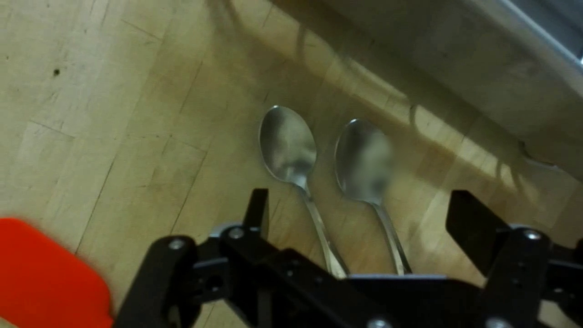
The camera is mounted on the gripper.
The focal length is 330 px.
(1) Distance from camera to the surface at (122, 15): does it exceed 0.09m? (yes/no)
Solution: Yes.
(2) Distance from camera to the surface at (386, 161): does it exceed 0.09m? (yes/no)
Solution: Yes.
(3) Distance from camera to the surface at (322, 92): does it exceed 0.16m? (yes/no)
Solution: Yes.
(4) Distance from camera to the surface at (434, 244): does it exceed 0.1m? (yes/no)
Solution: Yes.
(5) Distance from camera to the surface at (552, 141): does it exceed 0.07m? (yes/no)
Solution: Yes.
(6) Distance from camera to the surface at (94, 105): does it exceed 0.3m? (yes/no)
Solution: No.
